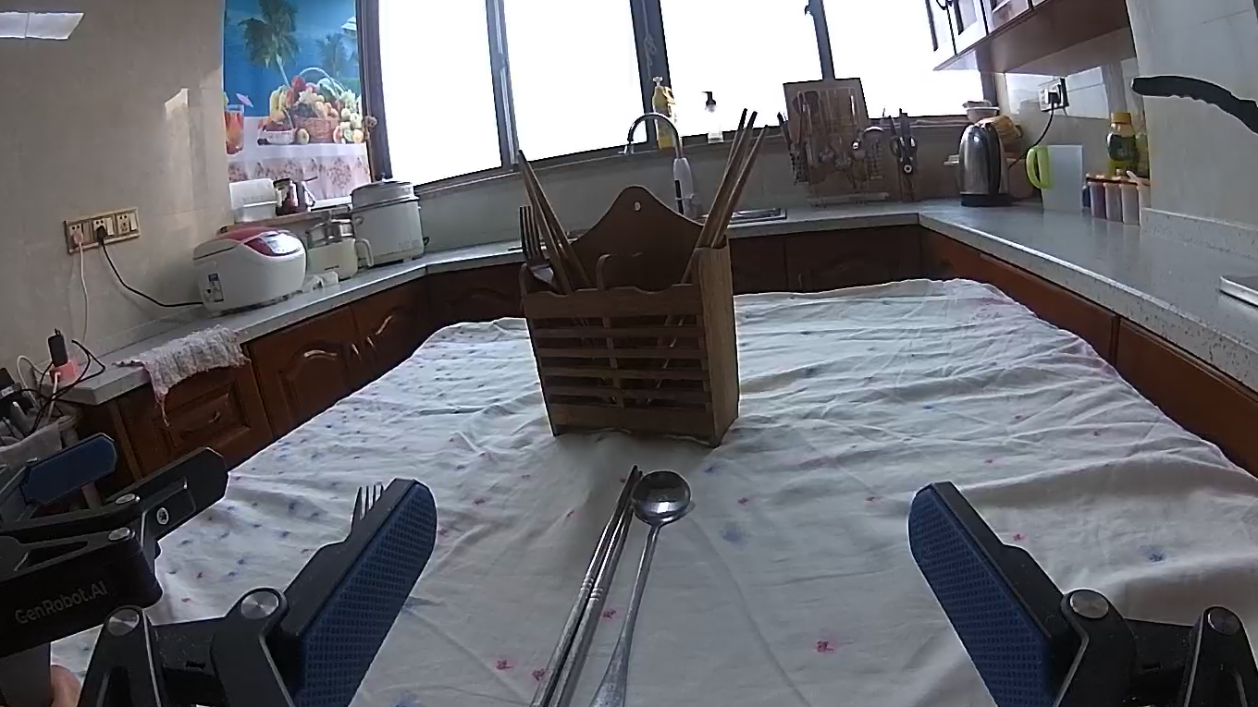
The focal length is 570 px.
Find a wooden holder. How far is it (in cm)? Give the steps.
Position in the image: (638, 361)
Edges: (538, 370), (735, 342)
Span in the image = √((735 - 538)² + (370 - 342)²) = 199 px
Physical span ≈ 15.2 cm
Distance from the camera = focal length · physical span / span in the image = 570 · 15.2 / 199 = 43.5 cm
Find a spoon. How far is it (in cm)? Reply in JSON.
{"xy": [659, 499], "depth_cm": 30.8}
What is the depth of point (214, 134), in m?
1.316
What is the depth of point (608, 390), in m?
0.415
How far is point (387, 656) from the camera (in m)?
0.205
